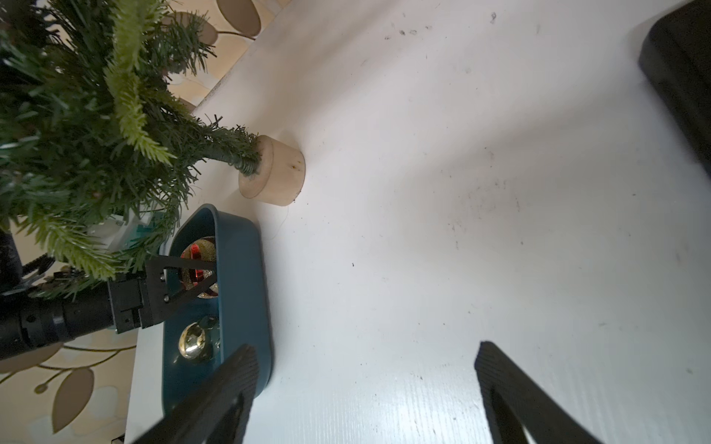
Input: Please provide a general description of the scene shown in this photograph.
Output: A small artificial evergreen tree with a round wooden base is seen on a white surface, beside a dark blue tray holding shiny ornaments. A black mechanical gripper reaches in from the left, and part of a black object is visible at the upper right. Wallpaper with a leaf pattern can be seen along the left side.
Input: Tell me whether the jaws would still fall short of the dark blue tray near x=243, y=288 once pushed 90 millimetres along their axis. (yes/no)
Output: Yes
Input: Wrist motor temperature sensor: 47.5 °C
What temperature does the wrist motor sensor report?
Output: The wrist motor sensor reports a temperature of 47.5 °C.
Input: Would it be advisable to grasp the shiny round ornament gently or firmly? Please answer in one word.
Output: Gently
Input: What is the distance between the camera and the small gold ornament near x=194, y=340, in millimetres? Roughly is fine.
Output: 345 millimetres
